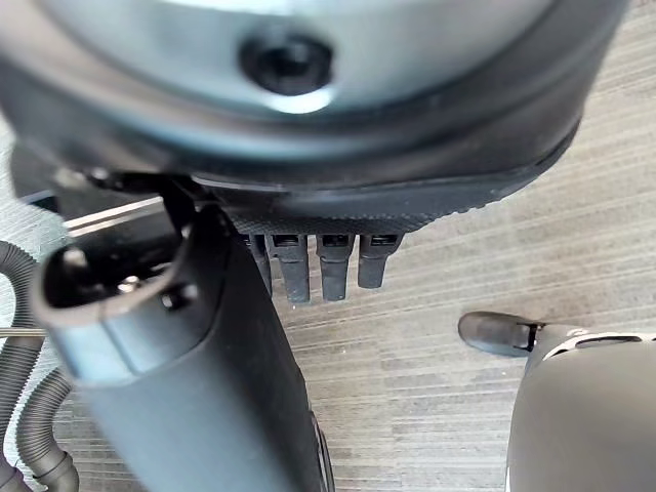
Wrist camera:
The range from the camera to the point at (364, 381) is 669 millimeters.
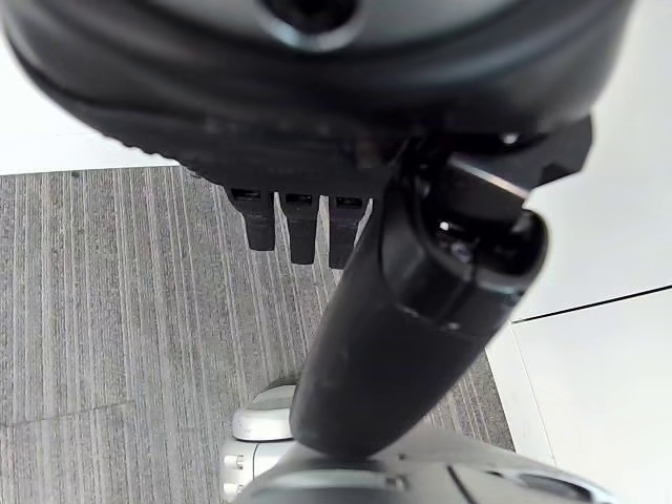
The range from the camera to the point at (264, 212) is 122 millimeters.
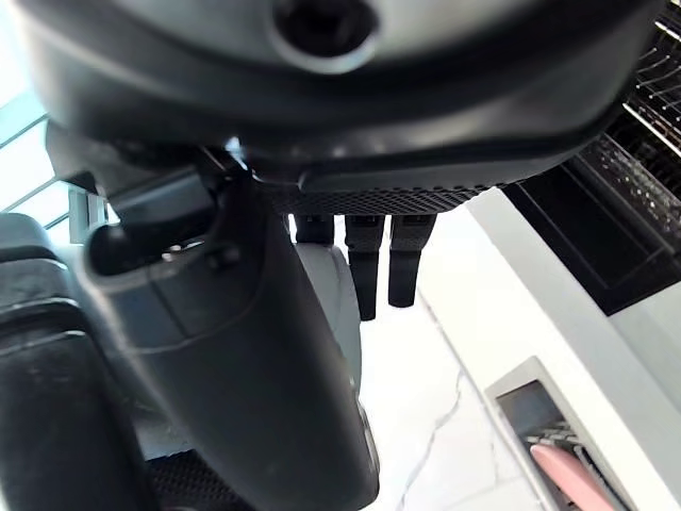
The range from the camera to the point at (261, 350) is 61 millimeters.
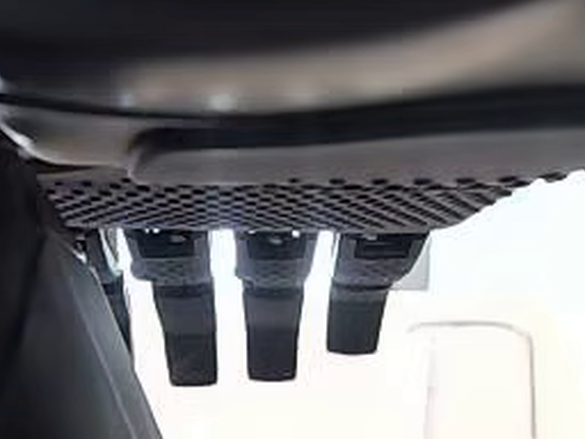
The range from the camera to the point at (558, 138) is 70 millimeters.
